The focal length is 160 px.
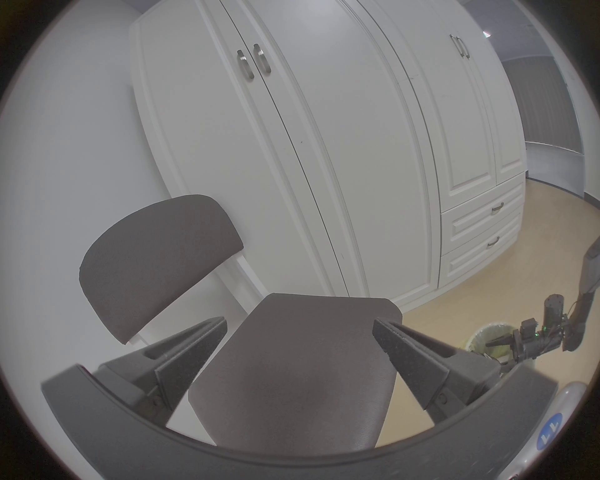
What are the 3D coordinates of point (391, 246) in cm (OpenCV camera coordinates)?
(30.0, 1.9, 48.7)

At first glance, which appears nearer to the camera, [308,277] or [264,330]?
[264,330]

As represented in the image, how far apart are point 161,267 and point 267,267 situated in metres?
0.303

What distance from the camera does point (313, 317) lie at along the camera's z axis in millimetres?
329

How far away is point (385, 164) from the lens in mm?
387

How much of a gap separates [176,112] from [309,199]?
0.466 m

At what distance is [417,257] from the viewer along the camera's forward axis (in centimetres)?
50.6

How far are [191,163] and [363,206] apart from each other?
501mm

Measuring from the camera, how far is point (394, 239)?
0.477 m

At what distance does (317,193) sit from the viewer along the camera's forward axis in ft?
1.378

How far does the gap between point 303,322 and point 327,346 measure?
0.282 ft

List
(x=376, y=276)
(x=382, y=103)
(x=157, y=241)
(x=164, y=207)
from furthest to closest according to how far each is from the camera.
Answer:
1. (x=376, y=276)
2. (x=382, y=103)
3. (x=164, y=207)
4. (x=157, y=241)

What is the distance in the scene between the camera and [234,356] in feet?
0.980

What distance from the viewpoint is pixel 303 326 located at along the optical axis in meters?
0.317

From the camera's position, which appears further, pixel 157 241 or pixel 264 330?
pixel 264 330

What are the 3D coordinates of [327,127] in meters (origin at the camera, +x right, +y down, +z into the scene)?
(0.069, -0.282, 0.353)

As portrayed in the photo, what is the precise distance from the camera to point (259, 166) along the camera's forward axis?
389 millimetres

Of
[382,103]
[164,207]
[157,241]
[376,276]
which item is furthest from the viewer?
[376,276]

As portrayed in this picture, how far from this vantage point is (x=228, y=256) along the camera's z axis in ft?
1.327

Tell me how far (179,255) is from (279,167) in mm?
315

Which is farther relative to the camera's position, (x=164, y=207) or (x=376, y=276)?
(x=376, y=276)

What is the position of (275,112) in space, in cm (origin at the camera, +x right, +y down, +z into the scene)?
(-6.0, -31.9, 33.4)

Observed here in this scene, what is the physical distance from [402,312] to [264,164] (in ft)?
2.672
